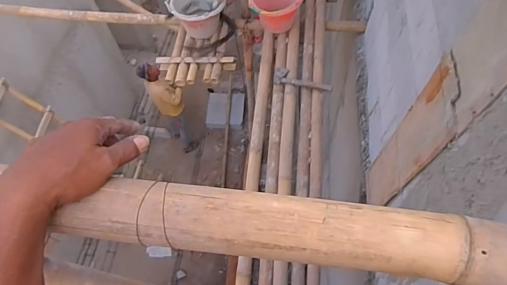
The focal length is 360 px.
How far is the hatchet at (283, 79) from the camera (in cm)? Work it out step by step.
Endpoints: (273, 77), (332, 86)
Physical size ≈ 31.1 cm
Apparent size = √((332 - 273)² + (86 - 77)²) = 60 px
Distance from the camera = focal length · physical size / apparent size = 360 · 31.1 / 60 = 186.6 cm
